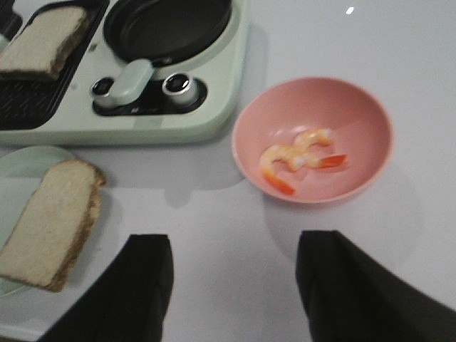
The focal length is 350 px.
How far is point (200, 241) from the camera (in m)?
0.34
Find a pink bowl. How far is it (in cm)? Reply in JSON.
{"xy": [298, 105], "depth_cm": 34.5}
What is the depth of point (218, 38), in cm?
39.3
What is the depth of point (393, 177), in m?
0.32
